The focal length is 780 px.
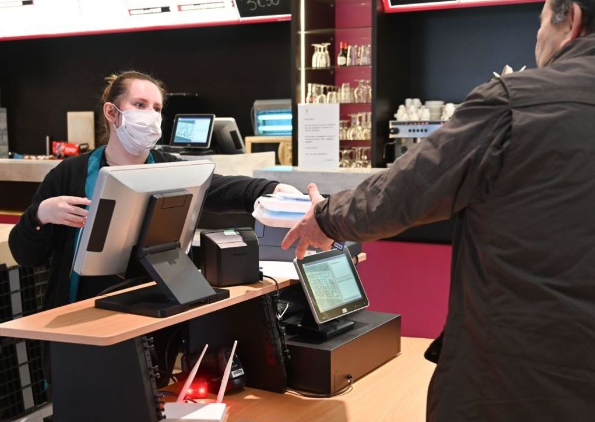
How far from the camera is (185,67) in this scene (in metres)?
7.17

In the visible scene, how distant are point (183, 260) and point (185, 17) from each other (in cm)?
490

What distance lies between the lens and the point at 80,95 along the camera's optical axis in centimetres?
779

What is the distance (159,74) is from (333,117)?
327 cm

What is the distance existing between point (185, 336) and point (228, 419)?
0.41 m

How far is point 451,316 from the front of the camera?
1.53 meters

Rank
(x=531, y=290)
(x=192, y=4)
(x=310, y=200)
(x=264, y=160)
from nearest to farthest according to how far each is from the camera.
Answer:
(x=531, y=290)
(x=310, y=200)
(x=264, y=160)
(x=192, y=4)

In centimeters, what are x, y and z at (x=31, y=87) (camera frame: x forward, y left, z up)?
(805, 275, 128)

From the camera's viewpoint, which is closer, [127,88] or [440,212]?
[440,212]

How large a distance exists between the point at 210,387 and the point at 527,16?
4553 millimetres

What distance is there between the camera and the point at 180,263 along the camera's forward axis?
6.63 feet

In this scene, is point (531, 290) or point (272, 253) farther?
point (272, 253)

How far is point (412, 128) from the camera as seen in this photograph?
5.62 m

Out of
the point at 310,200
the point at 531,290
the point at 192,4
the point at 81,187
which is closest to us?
the point at 531,290

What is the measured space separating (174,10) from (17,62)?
2.45 m

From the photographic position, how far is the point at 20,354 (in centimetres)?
318

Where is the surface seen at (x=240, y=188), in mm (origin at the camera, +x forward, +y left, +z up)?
(2604, 191, 76)

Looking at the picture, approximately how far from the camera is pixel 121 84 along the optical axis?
2.70m

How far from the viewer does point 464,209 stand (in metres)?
1.55

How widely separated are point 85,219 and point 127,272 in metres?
0.18

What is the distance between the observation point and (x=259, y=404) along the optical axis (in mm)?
2171

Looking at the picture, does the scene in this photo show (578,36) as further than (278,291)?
No

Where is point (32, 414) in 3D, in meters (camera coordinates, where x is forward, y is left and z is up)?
(3.28, 1.11, -0.86)
